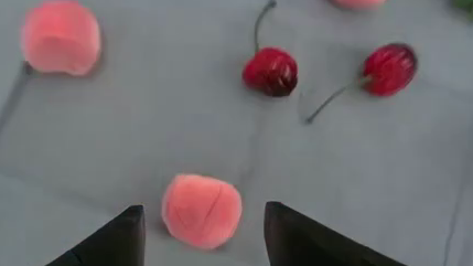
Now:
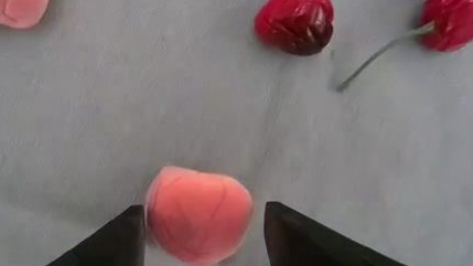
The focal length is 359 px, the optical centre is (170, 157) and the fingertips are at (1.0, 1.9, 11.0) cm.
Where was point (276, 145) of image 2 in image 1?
[260, 160]
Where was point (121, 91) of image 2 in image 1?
[148, 119]
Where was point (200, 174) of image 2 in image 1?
[202, 179]
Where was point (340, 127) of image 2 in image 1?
[309, 149]
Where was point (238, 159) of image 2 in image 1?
[231, 169]
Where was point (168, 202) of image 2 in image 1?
[179, 199]
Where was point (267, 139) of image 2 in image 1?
[253, 156]
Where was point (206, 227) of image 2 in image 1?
[207, 218]
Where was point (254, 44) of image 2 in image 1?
[242, 88]
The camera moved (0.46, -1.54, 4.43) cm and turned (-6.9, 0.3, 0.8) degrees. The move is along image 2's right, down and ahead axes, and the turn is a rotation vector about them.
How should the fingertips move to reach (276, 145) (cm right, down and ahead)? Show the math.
Same point in image 1: (260, 160)
Lens distortion: small
With the camera's turn undone = (260, 160) rotated by (6.9, -0.3, -0.8) degrees = (258, 115)
Disparity in y = 115 - 145 = -30 px
Pixels from centre = 115 - 157 = -42 px
Depth = (focal length * move down - pixels from centre * move ahead) / disparity = (359 * (-1.54) - (-42) * 4.43) / (-30) = (-552.86 - (-186.06)) / (-30) = -366.8 / (-30) = 12.2 cm
Right of the camera = (x - centre x) * depth / focal length = (276 - 170) * 12.2 / 359 = 3.6 cm
Down from the camera = (y - centre y) * depth / focal length = (145 - 157) * 12.2 / 359 = -0.4 cm
Offset = (right, down, depth) - fingertips = (3.6, -0.4, 12.2) - (1.0, 1.9, 11.0) = (2.6, -2.3, 1.2) cm
Would closing now pinch that exact spot? no
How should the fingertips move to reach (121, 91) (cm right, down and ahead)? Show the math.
Same point in image 1: (148, 119)
Lens distortion: small
With the camera's turn undone = (148, 119) rotated by (6.9, -0.3, -0.8) degrees = (145, 75)
Disparity in x = 145 - 121 = 24 px
Pixels from centre = 145 - 170 = -25 px
Depth = (focal length * move right - pixels from centre * move ahead) / disparity = (359 * 0.46 - (-25) * 4.43) / 24 = (165.14 - (-110.75)) / 24 = 275.89 / 24 = 11.5 cm
Right of the camera = (x - centre x) * depth / focal length = (121 - 170) * 11.5 / 359 = -1.6 cm
Down from the camera = (y - centre y) * depth / focal length = (91 - 157) * 11.5 / 359 = -2.1 cm
Offset = (right, down, depth) - fingertips = (-1.6, -2.1, 11.5) - (1.0, 1.9, 11.0) = (-2.6, -4.0, 0.5) cm
Would closing now pinch that exact spot? no
